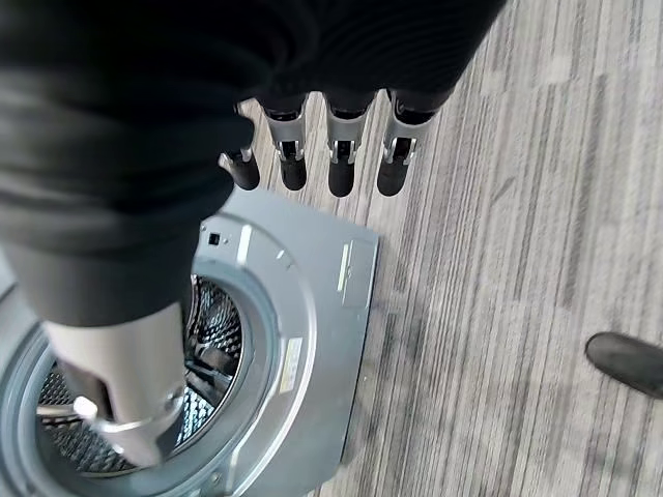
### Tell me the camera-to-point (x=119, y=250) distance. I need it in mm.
Approx. 58 mm

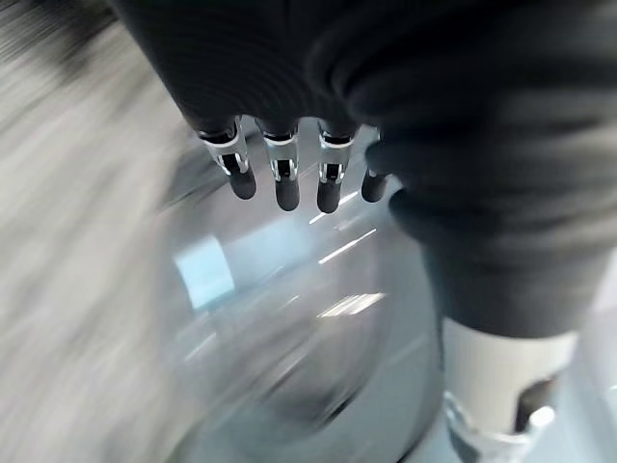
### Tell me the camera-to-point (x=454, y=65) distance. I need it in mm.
Approx. 47 mm

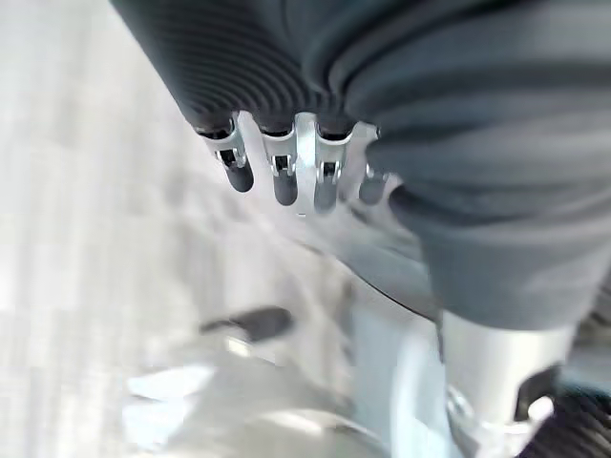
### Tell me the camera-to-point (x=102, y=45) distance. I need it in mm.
Approx. 618 mm

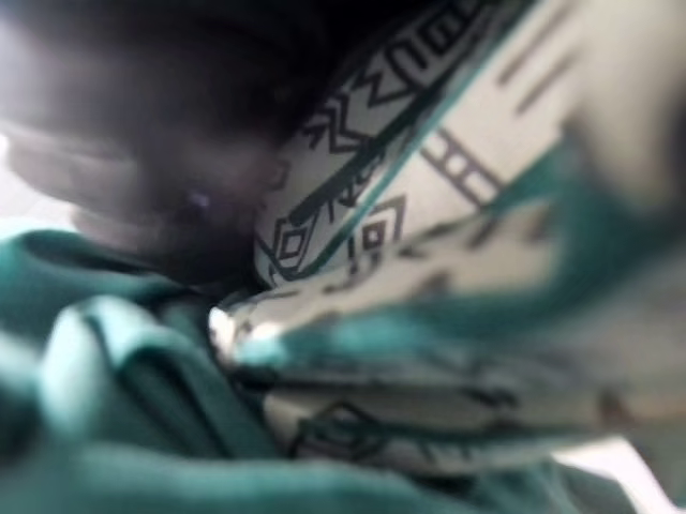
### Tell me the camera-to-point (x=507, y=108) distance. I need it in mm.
Approx. 68 mm

